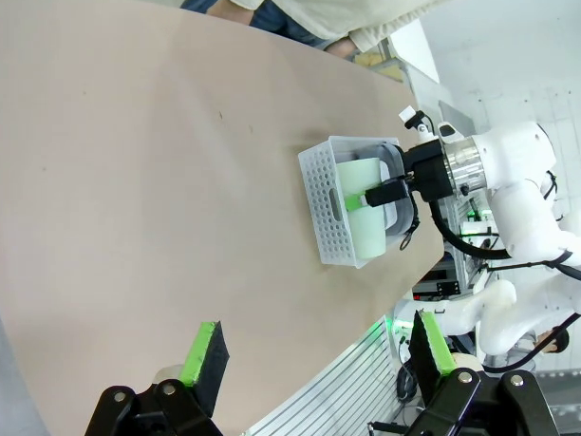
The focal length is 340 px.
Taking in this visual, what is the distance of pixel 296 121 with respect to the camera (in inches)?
23.01

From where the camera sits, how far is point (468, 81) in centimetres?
249.2

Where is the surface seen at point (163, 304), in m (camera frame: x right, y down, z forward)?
(-0.142, 0.095, 0.357)

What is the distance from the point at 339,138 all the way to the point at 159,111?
282 millimetres

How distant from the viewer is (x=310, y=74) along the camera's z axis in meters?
0.64

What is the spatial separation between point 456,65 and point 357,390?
107.05 inches

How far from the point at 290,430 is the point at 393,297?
0.40m

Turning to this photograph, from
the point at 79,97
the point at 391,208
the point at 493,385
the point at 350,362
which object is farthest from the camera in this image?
the point at 350,362

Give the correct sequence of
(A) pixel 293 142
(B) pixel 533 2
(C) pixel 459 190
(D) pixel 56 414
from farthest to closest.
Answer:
(B) pixel 533 2, (A) pixel 293 142, (C) pixel 459 190, (D) pixel 56 414

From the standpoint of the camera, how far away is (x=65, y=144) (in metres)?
0.29

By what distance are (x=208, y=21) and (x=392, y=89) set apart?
0.67 m

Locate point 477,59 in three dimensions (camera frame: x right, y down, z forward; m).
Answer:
(1.557, -1.357, 2.392)

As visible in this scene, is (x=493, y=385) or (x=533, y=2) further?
(x=533, y=2)

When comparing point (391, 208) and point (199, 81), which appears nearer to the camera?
point (199, 81)

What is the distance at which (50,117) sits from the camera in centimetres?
28.2

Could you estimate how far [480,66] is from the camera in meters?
2.39

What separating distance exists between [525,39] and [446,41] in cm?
71.8

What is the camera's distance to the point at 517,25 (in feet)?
6.84

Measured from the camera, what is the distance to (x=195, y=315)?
0.38 m

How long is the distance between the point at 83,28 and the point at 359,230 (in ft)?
1.56

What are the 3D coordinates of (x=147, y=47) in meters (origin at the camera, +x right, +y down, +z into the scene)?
(-0.182, -0.220, 0.377)

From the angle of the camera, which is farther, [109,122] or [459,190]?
[459,190]

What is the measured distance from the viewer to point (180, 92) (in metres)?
0.41
